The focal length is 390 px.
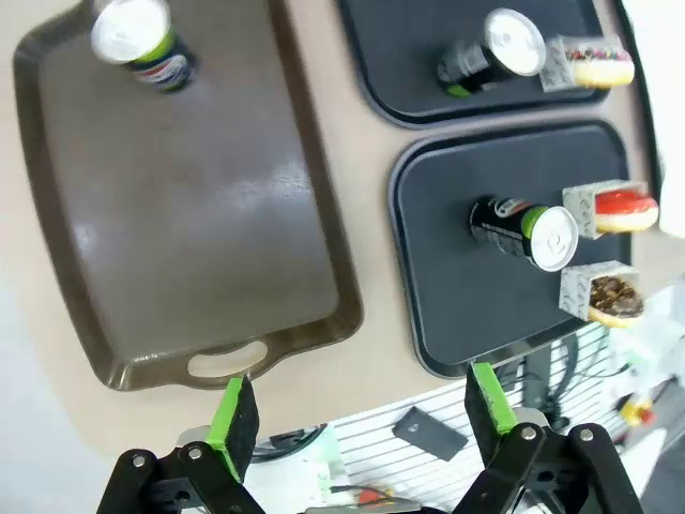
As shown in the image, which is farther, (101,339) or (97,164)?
(101,339)

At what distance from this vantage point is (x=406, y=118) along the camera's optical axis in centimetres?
35.3

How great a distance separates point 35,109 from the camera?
0.28 meters

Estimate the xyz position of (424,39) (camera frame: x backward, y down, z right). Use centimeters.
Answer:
(-33.5, -22.2, 8.1)

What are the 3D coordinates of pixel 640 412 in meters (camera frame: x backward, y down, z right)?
(-0.752, 0.397, 0.789)

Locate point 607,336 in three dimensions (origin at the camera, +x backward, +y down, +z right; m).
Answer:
(-0.696, 0.161, 0.576)

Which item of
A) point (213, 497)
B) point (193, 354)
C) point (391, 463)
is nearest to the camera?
point (213, 497)

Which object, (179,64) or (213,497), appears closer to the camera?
(213,497)

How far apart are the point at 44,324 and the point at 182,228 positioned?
0.20m

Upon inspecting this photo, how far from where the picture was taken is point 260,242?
356 mm

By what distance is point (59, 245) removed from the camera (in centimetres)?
30.9

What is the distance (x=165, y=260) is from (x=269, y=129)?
0.516ft

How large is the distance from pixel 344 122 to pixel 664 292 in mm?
908

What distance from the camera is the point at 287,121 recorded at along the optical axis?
0.33 metres

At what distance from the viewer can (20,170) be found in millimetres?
293

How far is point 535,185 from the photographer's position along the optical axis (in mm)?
395

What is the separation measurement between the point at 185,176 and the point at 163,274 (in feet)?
0.32

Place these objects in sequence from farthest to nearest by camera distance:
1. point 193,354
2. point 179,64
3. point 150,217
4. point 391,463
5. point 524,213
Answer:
point 391,463 > point 193,354 > point 150,217 > point 524,213 > point 179,64

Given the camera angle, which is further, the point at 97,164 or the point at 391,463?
the point at 391,463

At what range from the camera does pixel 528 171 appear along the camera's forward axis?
15.34 inches

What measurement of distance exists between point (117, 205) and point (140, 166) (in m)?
0.04

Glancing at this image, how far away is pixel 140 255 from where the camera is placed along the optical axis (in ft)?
1.11

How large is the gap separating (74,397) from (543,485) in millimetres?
469
